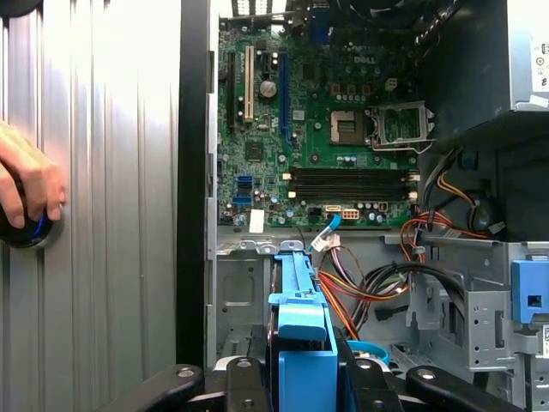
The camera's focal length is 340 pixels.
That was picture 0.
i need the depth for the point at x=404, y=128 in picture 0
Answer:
0.403 m
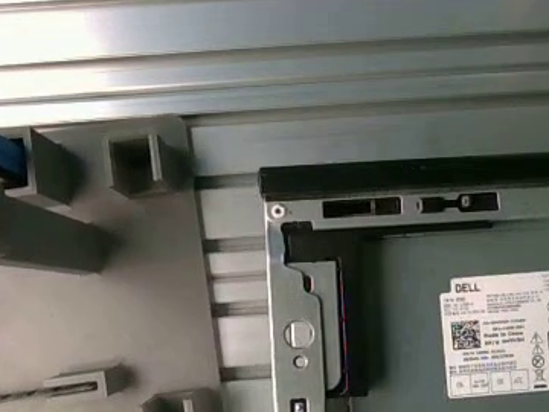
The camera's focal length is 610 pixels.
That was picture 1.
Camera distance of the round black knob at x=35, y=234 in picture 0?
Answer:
0.374 m
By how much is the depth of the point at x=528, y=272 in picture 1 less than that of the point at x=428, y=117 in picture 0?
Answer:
0.179 m
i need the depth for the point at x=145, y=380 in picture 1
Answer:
0.363 m
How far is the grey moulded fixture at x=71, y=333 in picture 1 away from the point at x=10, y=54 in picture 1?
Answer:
0.181 m
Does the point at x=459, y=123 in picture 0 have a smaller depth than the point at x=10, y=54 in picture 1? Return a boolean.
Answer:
True
